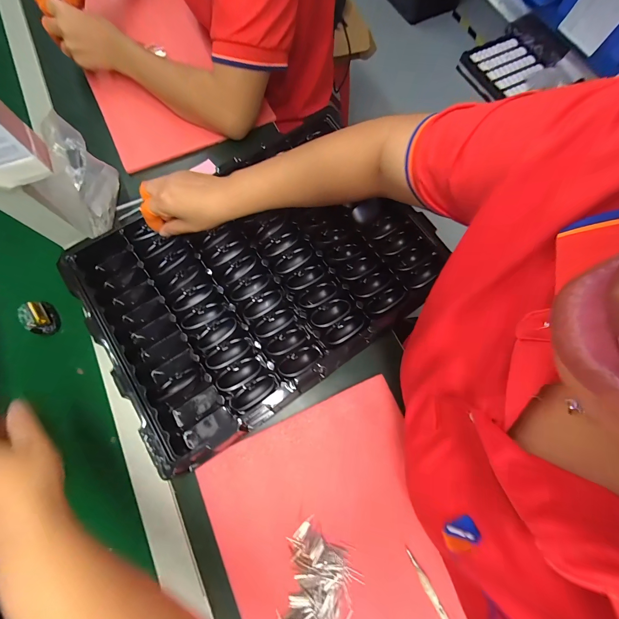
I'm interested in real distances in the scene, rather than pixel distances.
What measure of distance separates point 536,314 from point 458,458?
131 millimetres

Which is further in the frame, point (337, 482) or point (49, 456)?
point (337, 482)

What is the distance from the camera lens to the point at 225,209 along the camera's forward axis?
363 millimetres

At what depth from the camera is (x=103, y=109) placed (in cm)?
51.0

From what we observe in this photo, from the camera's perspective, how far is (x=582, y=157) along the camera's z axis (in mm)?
170

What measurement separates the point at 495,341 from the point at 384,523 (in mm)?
267

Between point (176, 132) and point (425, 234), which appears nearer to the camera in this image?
point (425, 234)

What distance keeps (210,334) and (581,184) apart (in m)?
0.381

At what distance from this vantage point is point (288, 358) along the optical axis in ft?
1.214

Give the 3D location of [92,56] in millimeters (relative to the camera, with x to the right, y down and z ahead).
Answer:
(-355, -414, 463)

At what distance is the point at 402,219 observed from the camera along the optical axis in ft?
1.408

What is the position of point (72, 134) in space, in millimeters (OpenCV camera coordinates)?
(-328, -243, 392)

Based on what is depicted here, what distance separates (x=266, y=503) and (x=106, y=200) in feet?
1.609

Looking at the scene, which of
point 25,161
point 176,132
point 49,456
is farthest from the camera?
point 176,132

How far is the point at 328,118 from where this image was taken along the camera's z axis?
0.457m

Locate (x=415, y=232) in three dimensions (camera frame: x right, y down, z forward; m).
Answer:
(0.160, -0.116, 0.427)

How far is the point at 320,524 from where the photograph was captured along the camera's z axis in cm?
33.8

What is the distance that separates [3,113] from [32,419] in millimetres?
300

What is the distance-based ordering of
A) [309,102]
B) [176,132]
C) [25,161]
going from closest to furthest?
[25,161], [176,132], [309,102]

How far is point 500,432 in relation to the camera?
0.206 meters

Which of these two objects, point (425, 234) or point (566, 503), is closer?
point (566, 503)

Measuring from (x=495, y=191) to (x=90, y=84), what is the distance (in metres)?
0.697

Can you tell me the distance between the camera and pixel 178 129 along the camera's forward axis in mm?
505
